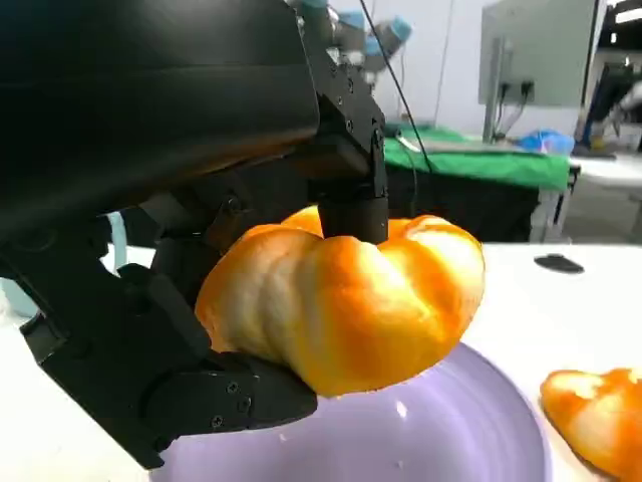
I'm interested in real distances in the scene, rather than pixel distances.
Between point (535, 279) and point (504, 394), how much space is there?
270 millimetres

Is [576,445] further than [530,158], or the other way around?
[530,158]

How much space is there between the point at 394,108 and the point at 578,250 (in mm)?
1448

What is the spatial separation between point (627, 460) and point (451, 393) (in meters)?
0.09

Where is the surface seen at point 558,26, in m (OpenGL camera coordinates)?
(0.672, 0.629, -1.132)

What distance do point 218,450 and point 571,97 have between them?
129.8 centimetres

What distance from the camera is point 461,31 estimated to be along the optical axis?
1861 millimetres

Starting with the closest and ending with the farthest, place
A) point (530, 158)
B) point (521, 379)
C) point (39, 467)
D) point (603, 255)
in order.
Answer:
point (39, 467) < point (521, 379) < point (603, 255) < point (530, 158)

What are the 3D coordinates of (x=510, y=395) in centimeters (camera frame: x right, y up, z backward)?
(10.5, -8.7, -22.3)

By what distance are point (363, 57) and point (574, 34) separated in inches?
23.04

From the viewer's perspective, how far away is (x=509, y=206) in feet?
2.75

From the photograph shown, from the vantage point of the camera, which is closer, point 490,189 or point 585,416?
point 585,416

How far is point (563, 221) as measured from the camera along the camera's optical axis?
0.85 metres

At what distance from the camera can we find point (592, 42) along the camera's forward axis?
1048 mm

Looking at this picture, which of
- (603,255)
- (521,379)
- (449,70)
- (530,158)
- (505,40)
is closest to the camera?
(521,379)

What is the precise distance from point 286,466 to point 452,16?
211.3 centimetres

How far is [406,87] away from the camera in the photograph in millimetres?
1930

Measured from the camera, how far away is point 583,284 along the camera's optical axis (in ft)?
1.46

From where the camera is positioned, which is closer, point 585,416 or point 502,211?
point 585,416

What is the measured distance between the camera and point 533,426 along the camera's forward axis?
0.656 feet

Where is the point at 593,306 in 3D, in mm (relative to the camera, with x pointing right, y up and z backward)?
(267, -65, -391)

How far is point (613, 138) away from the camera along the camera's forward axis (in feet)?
6.44

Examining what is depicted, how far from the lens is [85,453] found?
20.2 cm
